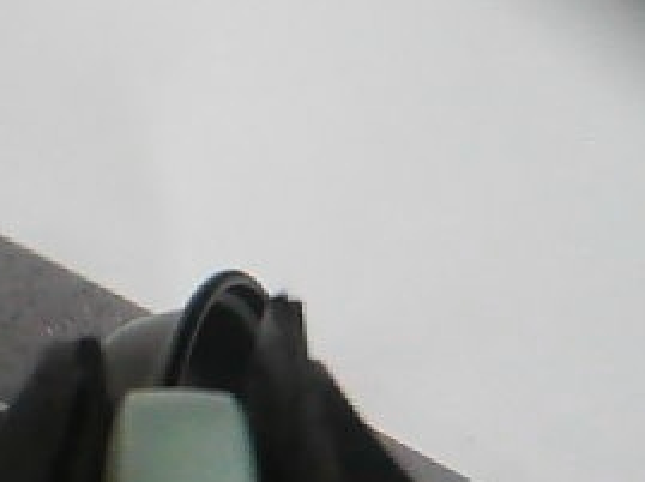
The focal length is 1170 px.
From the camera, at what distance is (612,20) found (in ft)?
1.640

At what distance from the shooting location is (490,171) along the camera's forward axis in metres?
0.549

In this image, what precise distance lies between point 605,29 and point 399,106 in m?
0.090

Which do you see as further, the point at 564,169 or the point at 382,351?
the point at 382,351

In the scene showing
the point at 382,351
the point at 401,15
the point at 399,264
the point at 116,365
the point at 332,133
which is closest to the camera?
the point at 116,365

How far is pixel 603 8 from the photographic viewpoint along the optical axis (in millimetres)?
494

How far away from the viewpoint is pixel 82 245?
21.60 inches

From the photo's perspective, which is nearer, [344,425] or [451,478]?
[344,425]

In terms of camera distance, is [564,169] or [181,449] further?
[564,169]

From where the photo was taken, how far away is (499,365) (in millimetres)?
645

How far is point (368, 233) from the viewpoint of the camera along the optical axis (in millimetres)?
567

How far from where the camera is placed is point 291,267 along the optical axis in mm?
575

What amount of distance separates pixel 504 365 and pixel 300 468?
55.8 centimetres

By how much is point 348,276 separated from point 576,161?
0.120m

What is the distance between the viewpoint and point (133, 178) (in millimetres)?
524

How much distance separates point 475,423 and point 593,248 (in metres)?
0.137

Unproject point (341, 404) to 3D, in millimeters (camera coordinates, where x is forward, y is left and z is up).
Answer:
(107, -2, -15)

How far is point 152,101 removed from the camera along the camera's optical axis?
19.54 inches

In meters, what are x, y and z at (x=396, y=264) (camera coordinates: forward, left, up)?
(0.584, -0.036, -0.011)

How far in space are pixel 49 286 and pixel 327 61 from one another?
168mm

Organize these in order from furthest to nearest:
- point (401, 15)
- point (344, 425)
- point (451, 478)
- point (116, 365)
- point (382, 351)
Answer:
point (451, 478), point (382, 351), point (401, 15), point (116, 365), point (344, 425)

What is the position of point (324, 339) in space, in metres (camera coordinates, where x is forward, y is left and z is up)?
(0.615, -0.001, -0.051)
